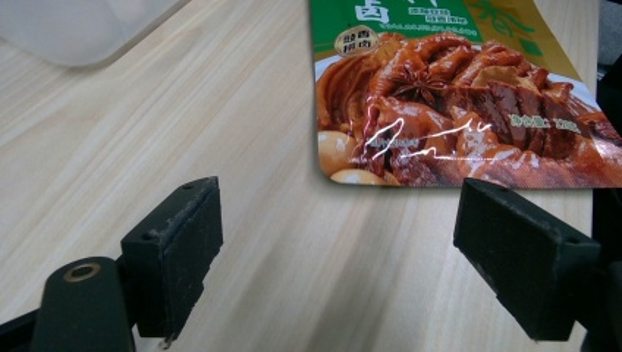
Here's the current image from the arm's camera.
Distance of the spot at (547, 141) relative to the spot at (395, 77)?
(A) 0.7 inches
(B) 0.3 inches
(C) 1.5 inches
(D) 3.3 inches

D

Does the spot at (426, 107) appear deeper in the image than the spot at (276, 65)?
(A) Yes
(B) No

B

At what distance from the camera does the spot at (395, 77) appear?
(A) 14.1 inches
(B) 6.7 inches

B

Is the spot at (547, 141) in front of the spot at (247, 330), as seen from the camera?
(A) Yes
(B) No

B

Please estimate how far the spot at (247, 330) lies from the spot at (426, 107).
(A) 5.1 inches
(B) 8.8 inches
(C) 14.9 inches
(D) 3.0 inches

A

